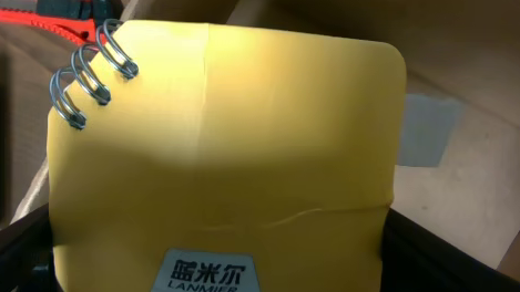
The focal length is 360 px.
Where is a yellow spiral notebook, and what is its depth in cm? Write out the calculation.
Position in the image: (221, 174)
Opposite edges: (48, 158), (396, 158)
Span in the image = 396 - 48 = 348 px
Real span: about 7.9 cm
Distance from the camera = focal length * real span / span in the image = 360 * 7.9 / 348 = 8.2 cm
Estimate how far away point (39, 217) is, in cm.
8.5
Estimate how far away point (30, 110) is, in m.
0.226
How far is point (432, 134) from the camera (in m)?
0.184
